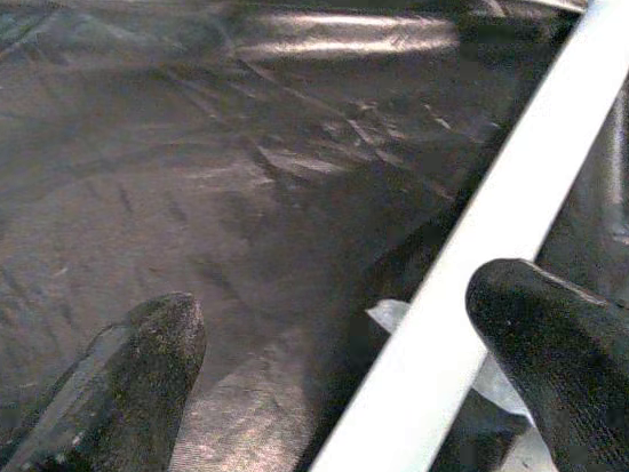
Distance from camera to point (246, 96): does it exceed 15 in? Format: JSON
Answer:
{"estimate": false}
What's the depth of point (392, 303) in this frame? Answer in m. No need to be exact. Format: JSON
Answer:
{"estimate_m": 0.18}
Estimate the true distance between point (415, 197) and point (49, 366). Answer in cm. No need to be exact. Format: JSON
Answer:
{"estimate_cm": 16}
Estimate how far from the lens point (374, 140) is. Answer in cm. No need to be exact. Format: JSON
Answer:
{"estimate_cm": 23}
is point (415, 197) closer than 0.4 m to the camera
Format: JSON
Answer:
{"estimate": true}
